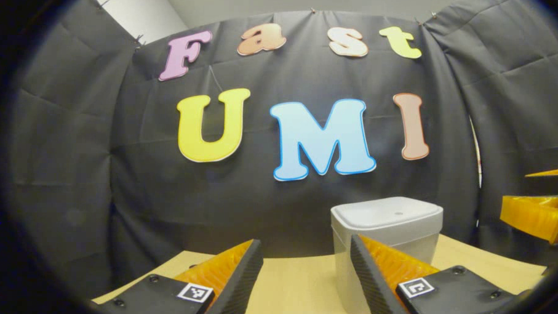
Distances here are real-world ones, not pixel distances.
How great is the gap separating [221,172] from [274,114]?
0.36 metres

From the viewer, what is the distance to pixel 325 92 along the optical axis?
0.83m

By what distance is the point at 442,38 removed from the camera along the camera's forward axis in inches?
29.74

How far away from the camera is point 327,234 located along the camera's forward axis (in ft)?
2.46

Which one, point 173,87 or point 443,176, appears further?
point 173,87

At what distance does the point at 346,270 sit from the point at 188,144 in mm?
845

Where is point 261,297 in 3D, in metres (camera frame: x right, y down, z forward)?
(-0.070, 0.480, 0.453)

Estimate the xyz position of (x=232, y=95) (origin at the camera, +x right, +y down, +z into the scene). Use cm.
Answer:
(-22.3, -32.4, 87.1)

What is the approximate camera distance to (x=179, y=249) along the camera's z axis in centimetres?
82.2

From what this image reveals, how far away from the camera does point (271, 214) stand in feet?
2.58

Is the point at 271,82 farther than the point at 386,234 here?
Yes

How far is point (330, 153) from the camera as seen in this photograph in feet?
2.56

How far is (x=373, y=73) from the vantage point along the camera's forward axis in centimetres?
82.6

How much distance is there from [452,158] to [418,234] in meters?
0.78

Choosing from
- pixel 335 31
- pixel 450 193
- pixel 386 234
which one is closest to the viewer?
pixel 386 234

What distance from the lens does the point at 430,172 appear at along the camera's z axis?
0.75 meters

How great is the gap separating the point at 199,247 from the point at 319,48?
1.29 meters

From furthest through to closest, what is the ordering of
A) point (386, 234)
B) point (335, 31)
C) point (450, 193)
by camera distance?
point (335, 31)
point (450, 193)
point (386, 234)

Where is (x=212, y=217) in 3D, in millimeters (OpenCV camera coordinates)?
(-305, 307, 816)

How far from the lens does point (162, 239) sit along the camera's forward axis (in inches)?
32.83

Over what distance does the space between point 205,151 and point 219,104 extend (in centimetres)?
25.9

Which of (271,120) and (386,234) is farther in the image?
(271,120)

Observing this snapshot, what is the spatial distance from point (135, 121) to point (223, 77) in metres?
0.61
